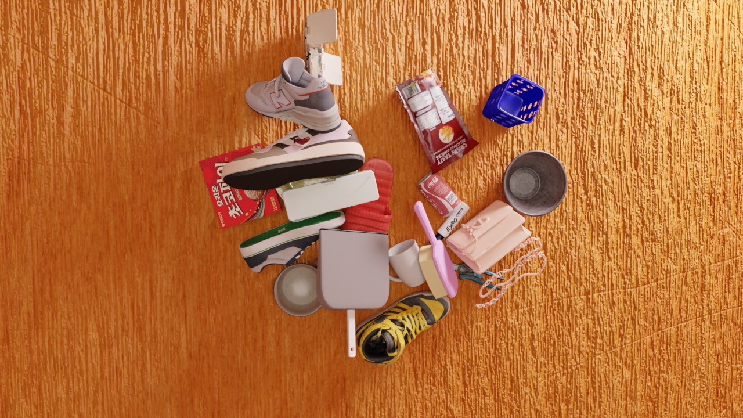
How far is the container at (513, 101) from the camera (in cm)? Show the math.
Edges: (526, 78), (502, 125)
Physical size across the line of sight ≈ 11.6 cm
Size in the image = √((526 - 502)² + (125 - 78)²) = 53 px
Focal length ≈ 530 px
Distance = focal length × physical size / size in the image = 530 × 11.6 / 53 = 116.0 cm
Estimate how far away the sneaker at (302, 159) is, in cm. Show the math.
Edges: (221, 174), (362, 146)
Physical size across the line of sight ≈ 29.6 cm
Size in the image = √((362 - 221)² + (174 - 146)²) = 144 px
Distance = focal length × physical size / size in the image = 530 × 29.6 / 144 = 108.9 cm
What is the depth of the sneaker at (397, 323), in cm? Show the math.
Edges: (363, 358), (446, 296)
Physical size across the line of sight ≈ 22.6 cm
Size in the image = √((446 - 363)² + (358 - 296)²) = 104 px
Distance = focal length × physical size / size in the image = 530 × 22.6 / 104 = 115.2 cm
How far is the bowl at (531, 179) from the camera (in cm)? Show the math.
Edges: (534, 150), (534, 216)
Physical size across the line of sight ≈ 14.8 cm
Size in the image = 216 - 150 = 66 px
Distance = focal length × physical size / size in the image = 530 × 14.8 / 66 = 118.8 cm
